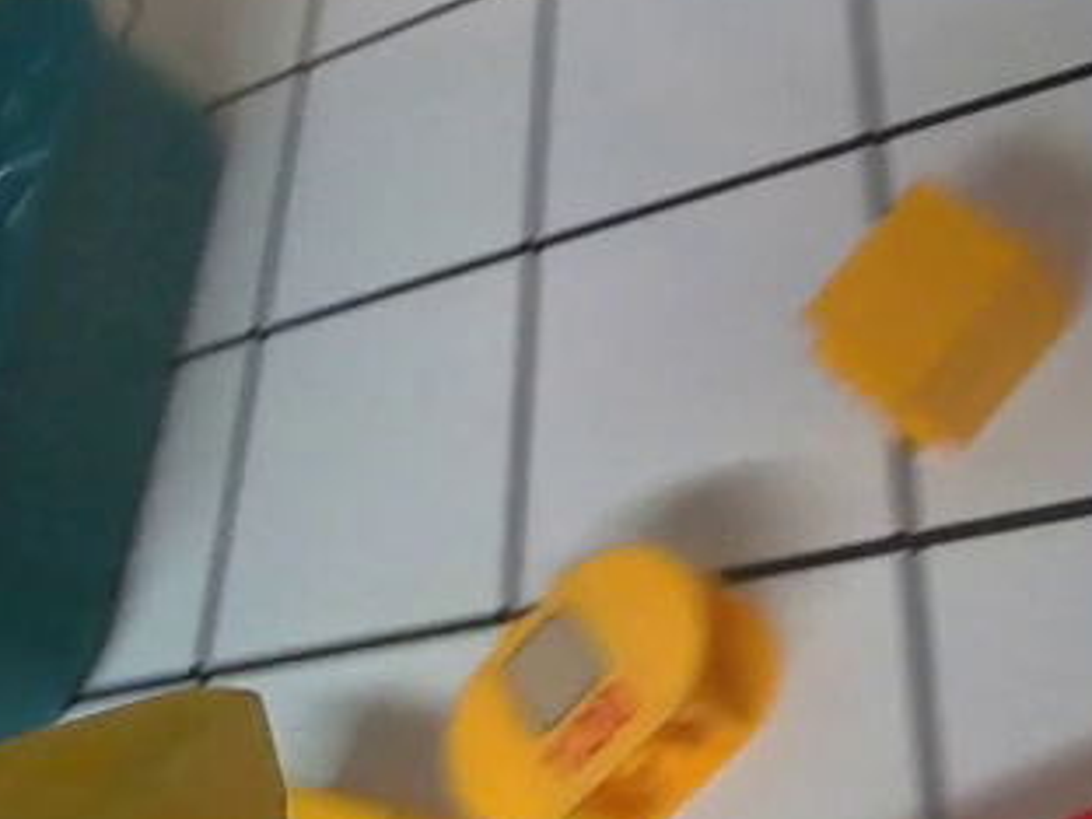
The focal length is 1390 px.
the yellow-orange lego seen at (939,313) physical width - 4cm
